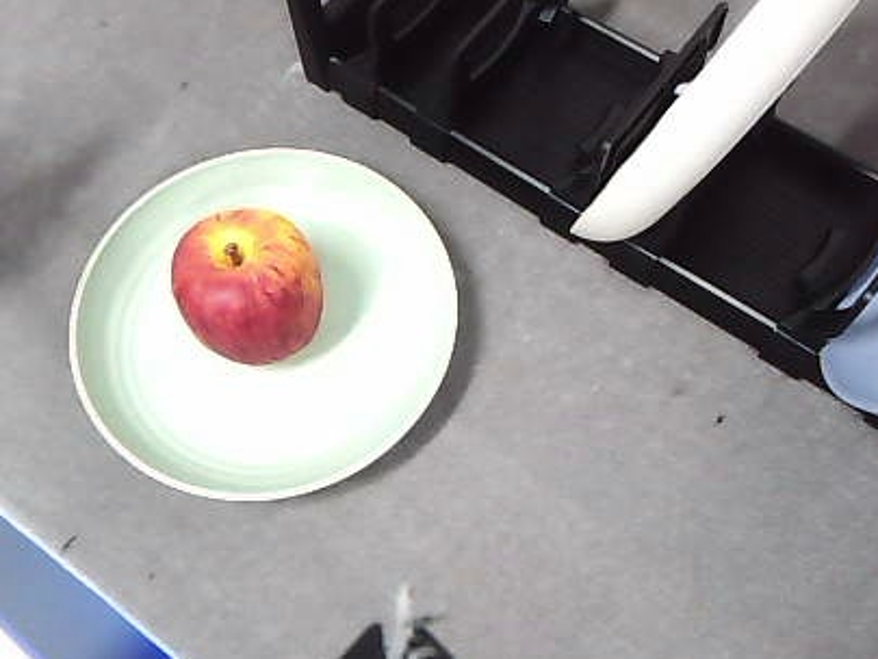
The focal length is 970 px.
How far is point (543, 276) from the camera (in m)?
0.515
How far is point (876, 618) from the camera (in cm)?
44.5
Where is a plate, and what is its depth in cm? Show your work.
Position in the image: (363, 367)
Edge pixels: (70, 322), (456, 322)
Apparent size = 456 - 70 = 386 px
Physical size ~ 19.6 cm
Depth = focal length * physical size / apparent size = 970 * 19.6 / 386 = 49.3 cm
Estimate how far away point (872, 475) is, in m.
0.468
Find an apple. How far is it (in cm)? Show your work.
Position in the image: (248, 282)
Edge pixels: (248, 209), (248, 363)
Apparent size = 363 - 209 = 154 px
Physical size ~ 7.2 cm
Depth = focal length * physical size / apparent size = 970 * 7.2 / 154 = 45.4 cm
